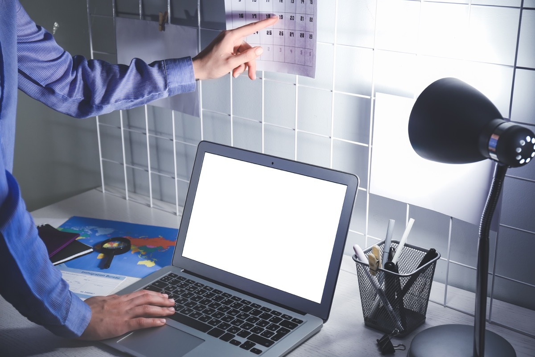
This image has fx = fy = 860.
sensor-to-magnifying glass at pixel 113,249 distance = 1.49 metres
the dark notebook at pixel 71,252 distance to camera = 1.49 metres
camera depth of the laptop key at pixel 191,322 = 1.26 metres
